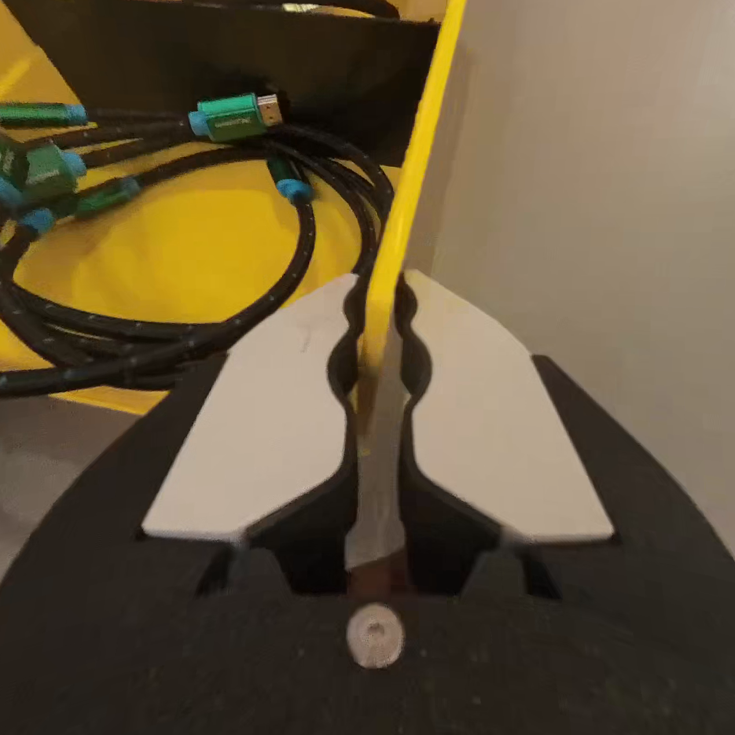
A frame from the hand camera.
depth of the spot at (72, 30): 19.5 cm.
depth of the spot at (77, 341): 13.7 cm.
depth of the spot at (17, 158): 17.5 cm.
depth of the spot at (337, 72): 18.6 cm.
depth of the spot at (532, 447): 7.7 cm.
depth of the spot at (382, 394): 19.0 cm.
